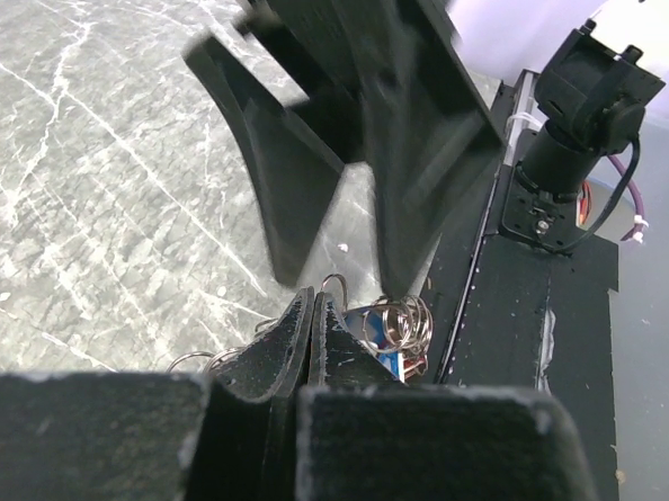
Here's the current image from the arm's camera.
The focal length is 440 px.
1. Is pixel (463, 96) nearer to the camera than pixel (69, 303), or the other way round?
(A) pixel (463, 96)
(B) pixel (69, 303)
(A)
2. Between pixel (481, 218) and pixel (181, 458), which is nearer the lens?
(A) pixel (181, 458)
(B) pixel (481, 218)
(A)
3. what is distance of pixel (192, 97) to the camera
(A) 236 mm
(B) 485 mm
(B)
